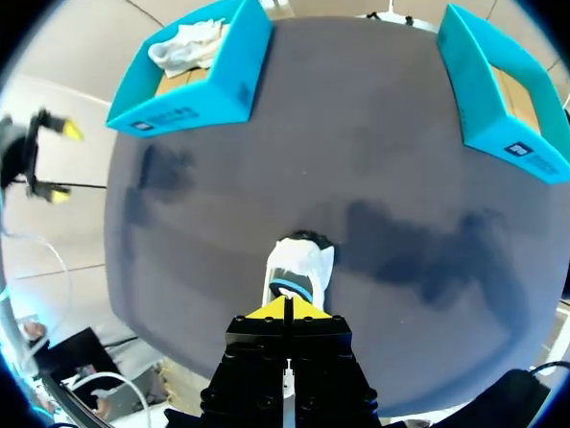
range delta point (231, 91) minus the shoe at pixel (299, 264) (cm) = 5.9
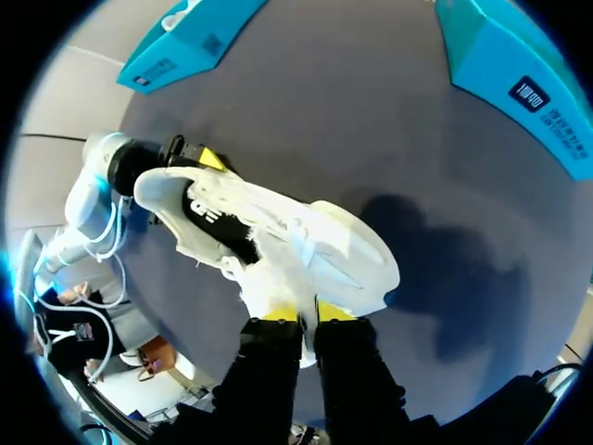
range delta point (226, 84) minus point (294, 61) (cm) = 3.3
